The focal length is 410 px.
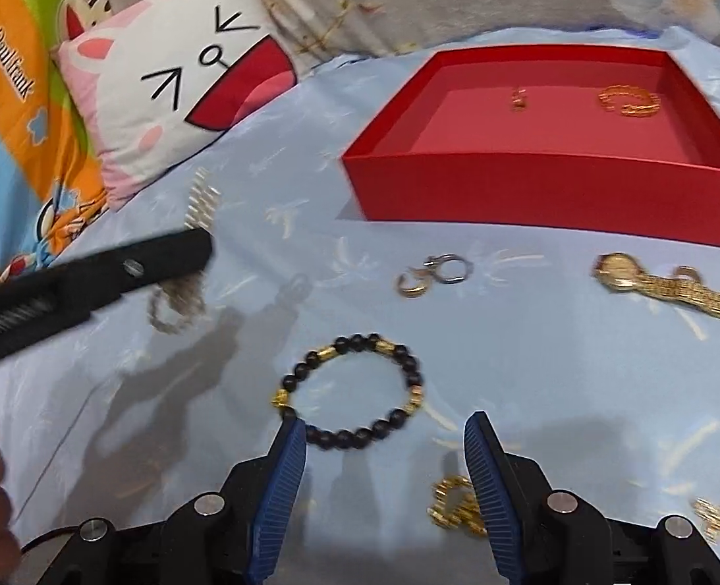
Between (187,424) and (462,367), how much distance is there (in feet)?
0.48

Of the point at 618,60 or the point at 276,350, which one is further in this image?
the point at 618,60

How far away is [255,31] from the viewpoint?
520 millimetres

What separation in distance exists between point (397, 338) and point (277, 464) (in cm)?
11.4

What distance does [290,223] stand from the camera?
30.3cm

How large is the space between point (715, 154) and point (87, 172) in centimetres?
78.5

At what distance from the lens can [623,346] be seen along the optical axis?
5.88 inches

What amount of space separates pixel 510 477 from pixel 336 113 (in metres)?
0.44

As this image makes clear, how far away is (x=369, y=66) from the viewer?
50.4 cm

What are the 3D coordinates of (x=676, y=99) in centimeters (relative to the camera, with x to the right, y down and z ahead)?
(27.8, -18.3, 25.4)

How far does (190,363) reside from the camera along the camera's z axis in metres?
0.23

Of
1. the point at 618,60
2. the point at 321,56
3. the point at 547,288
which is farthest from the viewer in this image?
the point at 321,56

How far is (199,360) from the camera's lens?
23.0 cm

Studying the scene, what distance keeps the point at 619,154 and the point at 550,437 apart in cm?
22.2

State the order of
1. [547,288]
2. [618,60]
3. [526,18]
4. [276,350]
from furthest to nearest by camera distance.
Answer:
[526,18]
[618,60]
[276,350]
[547,288]

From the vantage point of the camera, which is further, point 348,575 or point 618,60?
point 618,60

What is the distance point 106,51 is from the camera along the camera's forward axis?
455 mm

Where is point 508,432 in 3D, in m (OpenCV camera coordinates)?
(0.057, 0.053, 0.143)

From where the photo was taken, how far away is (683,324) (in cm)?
14.3

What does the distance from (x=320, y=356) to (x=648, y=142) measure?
0.935ft

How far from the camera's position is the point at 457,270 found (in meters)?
0.21

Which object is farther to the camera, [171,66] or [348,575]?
[171,66]

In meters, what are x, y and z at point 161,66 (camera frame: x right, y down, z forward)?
(-0.289, -0.329, 0.474)
